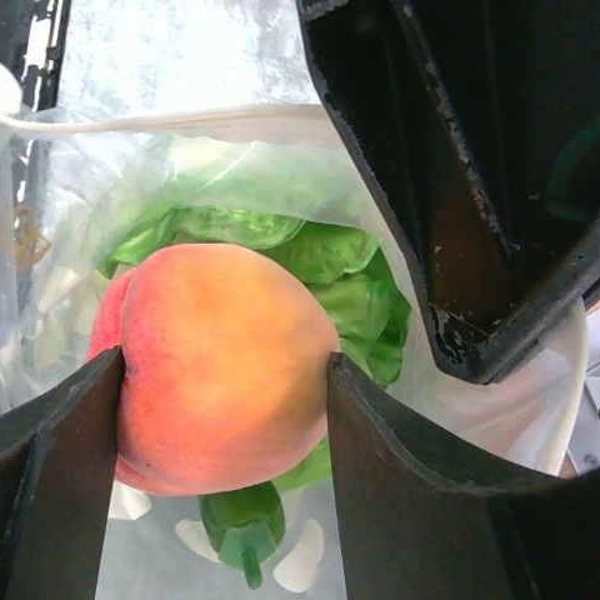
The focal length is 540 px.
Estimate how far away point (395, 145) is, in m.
0.104
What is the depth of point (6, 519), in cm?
7.3
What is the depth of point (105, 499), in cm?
12.2
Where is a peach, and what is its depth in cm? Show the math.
Location: (215, 321)
Opposite edges: (192, 244), (244, 486)
Size in pixels = sqrt((244 - 192)**2 + (486 - 244)**2) = 248 px
True size ~ 6.3 cm
Distance from the camera = focal length * true size / size in pixels = 540 * 6.3 / 248 = 13.7 cm
